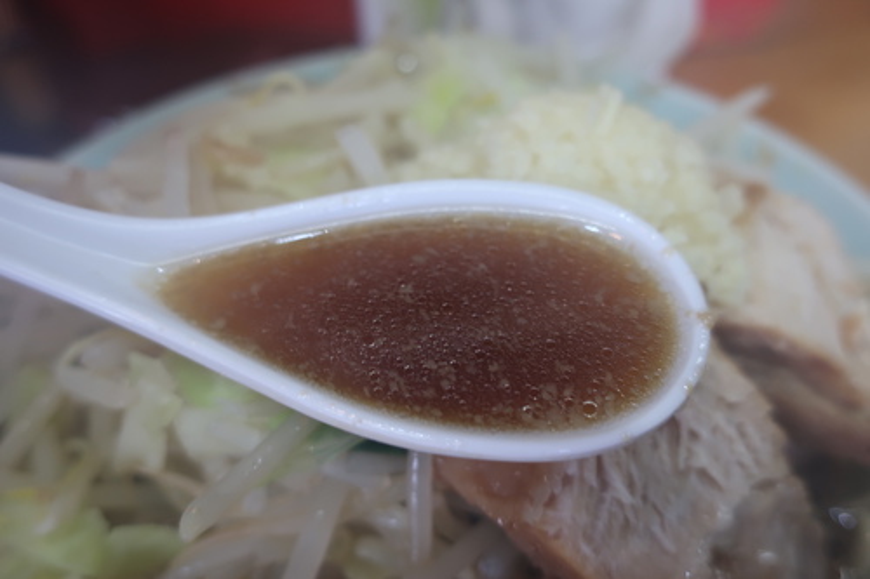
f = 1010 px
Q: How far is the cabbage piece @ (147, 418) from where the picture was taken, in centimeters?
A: 17.9 cm
